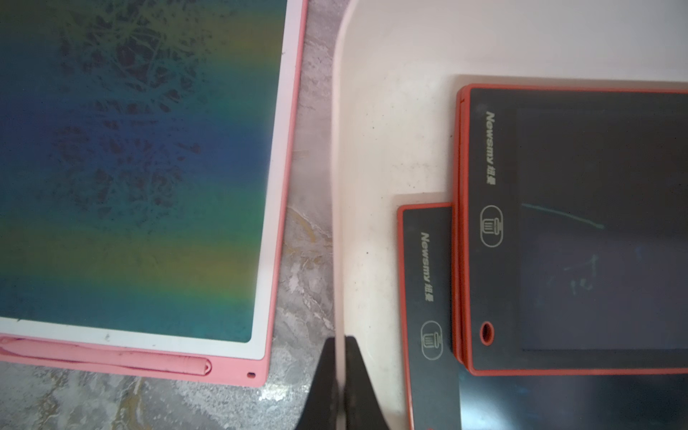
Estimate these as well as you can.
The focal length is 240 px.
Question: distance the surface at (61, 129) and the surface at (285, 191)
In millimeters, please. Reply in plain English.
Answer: Just about 134 mm.

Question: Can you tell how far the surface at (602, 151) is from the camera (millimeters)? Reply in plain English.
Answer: Depth: 136 mm.

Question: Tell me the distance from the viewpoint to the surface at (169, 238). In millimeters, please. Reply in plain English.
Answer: Roughly 141 mm from the viewpoint.

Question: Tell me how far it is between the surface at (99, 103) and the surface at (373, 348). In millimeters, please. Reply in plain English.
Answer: I get 210 mm.

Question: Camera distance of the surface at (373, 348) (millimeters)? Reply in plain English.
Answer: That's 143 mm.

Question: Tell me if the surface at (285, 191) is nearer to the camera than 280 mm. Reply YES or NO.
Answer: YES

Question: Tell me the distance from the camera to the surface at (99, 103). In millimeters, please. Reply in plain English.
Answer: Close to 141 mm.

